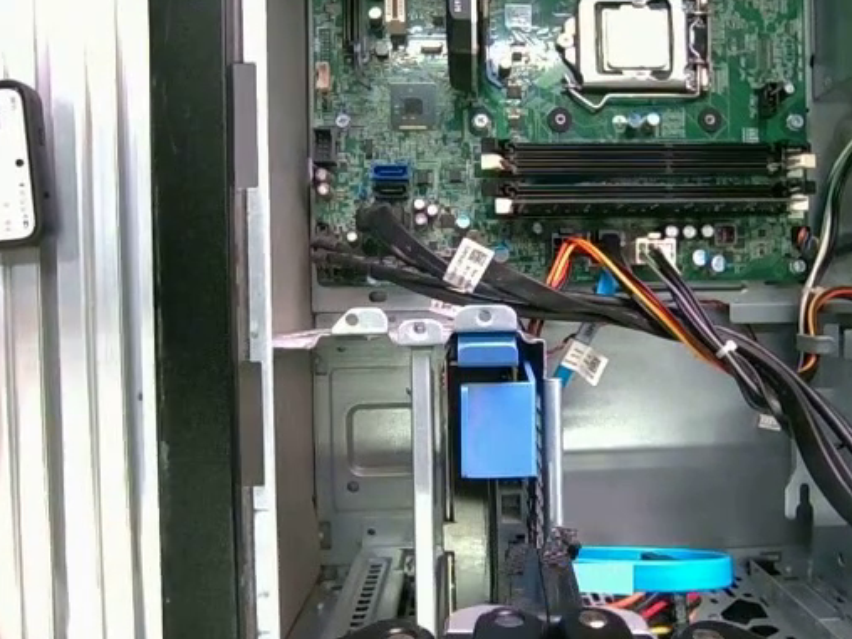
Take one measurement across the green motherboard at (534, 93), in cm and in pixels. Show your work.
Real size ≈ 24.2 cm
Edge pixels: (316, 93), (804, 93)
Apparent size = 804 - 316 = 488 px
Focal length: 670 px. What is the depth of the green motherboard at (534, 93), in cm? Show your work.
Distance from the camera = focal length · real size / apparent size = 670 · 24.2 / 488 = 33.2 cm
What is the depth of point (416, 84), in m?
0.321
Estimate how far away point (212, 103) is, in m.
0.164
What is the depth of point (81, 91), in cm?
33.0
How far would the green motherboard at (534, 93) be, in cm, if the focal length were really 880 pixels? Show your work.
Distance from the camera = focal length · real size / apparent size = 880 · 24.2 / 488 = 43.6 cm
